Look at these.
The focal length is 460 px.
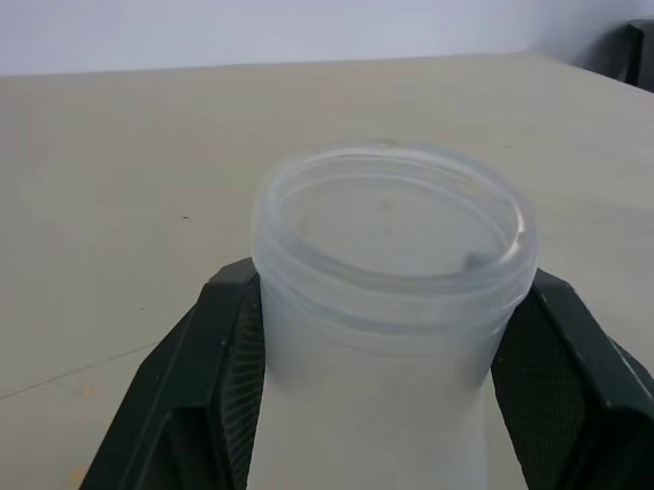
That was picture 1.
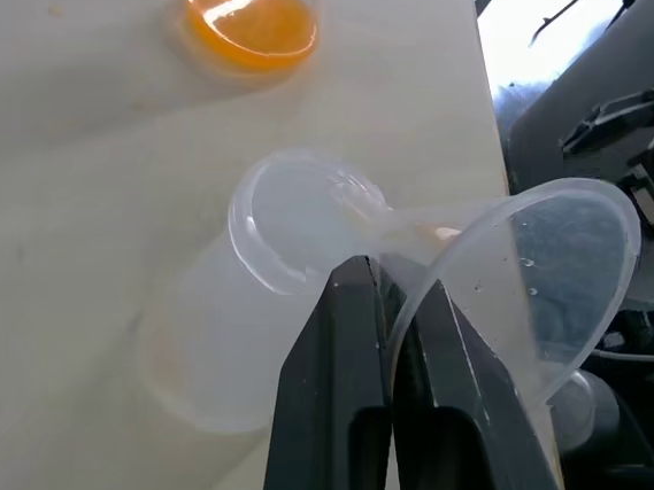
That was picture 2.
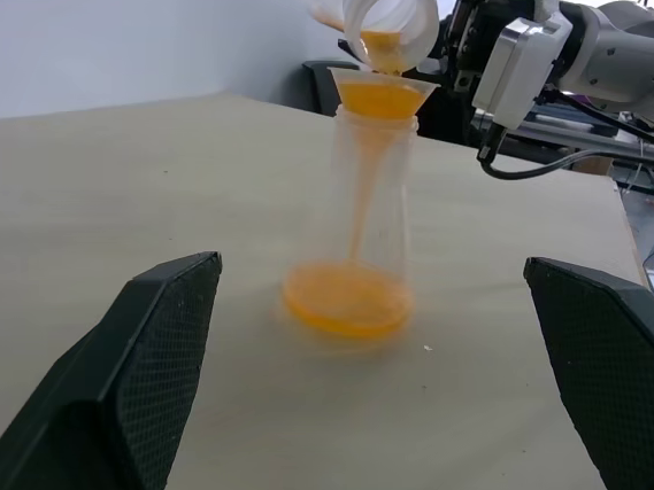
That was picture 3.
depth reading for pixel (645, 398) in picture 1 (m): 0.059
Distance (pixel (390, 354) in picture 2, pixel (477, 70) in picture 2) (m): 0.427
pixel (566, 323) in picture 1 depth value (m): 0.066
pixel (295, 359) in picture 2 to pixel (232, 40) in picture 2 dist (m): 0.299
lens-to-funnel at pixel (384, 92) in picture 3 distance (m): 0.214
